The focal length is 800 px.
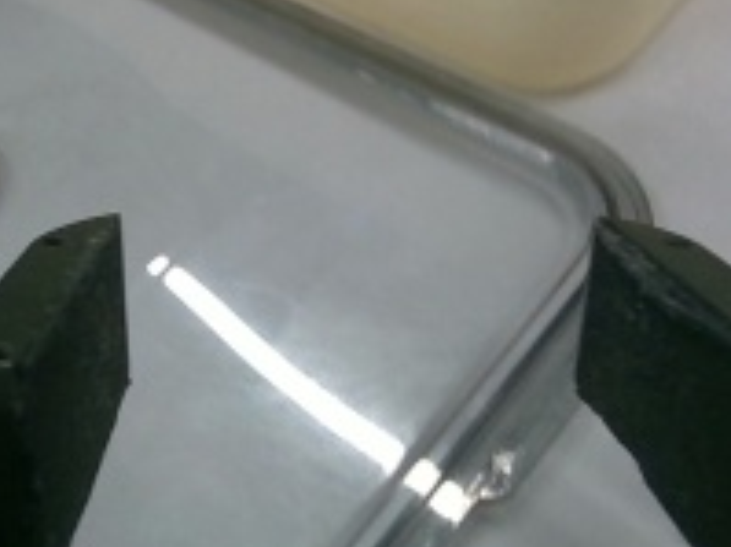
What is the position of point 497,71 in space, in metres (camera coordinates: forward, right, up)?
(0.181, 0.029, 0.046)

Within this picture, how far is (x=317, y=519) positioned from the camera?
0.143 metres

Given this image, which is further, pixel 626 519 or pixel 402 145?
pixel 402 145

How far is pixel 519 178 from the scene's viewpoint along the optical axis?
176 millimetres

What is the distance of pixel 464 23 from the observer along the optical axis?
0.174 metres

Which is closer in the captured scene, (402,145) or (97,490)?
(97,490)

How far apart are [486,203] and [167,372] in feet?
0.250

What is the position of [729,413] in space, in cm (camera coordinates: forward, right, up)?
(7.7, 3.3, -1.2)

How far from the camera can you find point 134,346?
16.6 centimetres

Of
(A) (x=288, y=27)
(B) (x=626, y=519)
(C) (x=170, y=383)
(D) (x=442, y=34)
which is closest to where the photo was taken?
(B) (x=626, y=519)

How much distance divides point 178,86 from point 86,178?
1.39 inches

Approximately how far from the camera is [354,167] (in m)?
0.184

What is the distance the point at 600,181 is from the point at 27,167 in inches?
5.45

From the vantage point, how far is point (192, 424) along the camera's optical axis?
0.155 metres

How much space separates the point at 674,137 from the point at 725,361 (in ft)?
0.371

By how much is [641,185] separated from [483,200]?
0.032m

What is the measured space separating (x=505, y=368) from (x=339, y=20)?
10.2cm

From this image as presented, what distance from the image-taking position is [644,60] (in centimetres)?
19.1

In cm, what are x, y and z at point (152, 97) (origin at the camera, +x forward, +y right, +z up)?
(20.5, -5.7, 4.7)

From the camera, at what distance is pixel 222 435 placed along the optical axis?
0.153m

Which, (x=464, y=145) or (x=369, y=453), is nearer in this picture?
(x=369, y=453)

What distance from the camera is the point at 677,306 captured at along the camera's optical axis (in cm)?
8.3

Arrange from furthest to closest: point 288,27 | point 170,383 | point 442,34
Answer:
point 288,27, point 442,34, point 170,383
